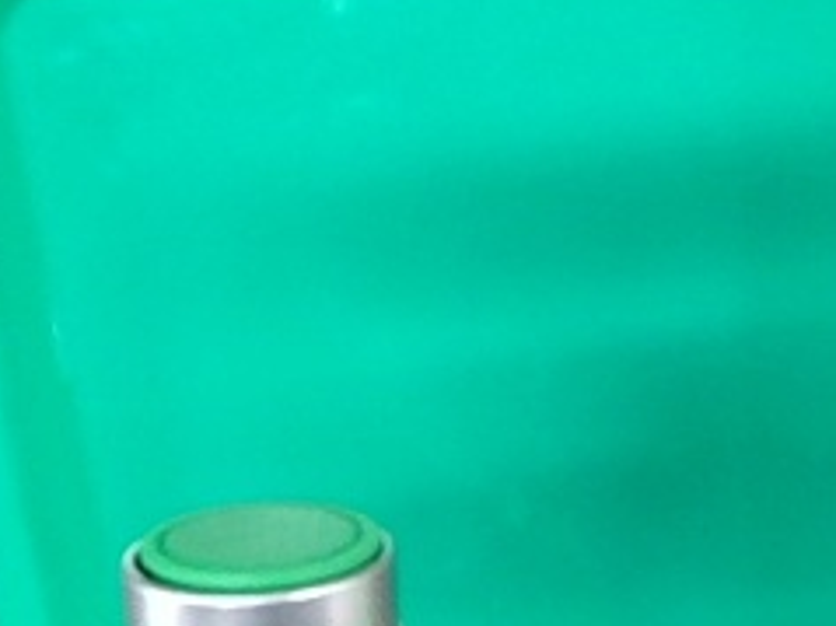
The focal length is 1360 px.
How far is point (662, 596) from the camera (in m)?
0.357
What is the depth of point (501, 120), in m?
0.317
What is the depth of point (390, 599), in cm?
13.8
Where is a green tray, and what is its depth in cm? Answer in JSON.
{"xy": [571, 190], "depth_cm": 32.2}
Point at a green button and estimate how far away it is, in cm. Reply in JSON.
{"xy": [271, 543], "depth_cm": 14.0}
